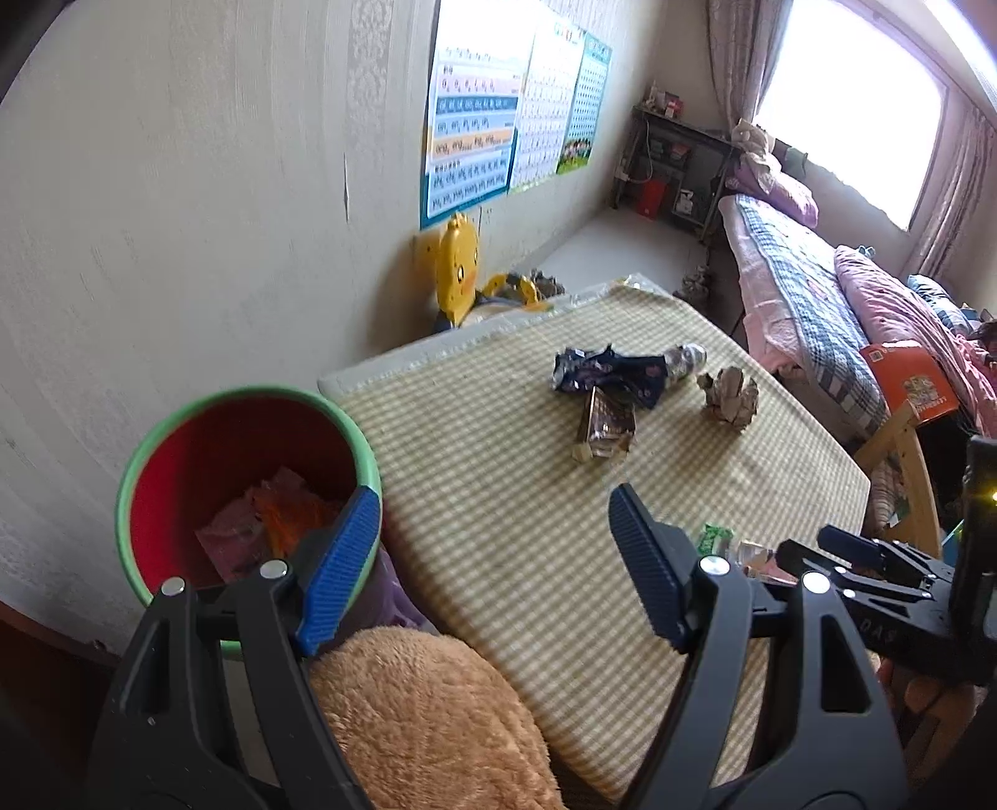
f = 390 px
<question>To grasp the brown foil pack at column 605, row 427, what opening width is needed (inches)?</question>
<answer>2.0 inches</answer>
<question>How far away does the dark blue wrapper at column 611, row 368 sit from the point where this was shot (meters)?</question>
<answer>The depth is 0.389 meters.</answer>
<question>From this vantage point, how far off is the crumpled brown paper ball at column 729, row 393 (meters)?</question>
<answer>0.361 meters, roughly.</answer>
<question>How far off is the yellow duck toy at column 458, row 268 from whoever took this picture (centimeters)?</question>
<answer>I'd estimate 77.8 centimeters.</answer>
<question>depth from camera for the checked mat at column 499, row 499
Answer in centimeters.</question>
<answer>30.5 centimeters.</answer>
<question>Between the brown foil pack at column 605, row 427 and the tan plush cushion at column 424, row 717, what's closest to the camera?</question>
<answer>Pretty sure it's the tan plush cushion.</answer>
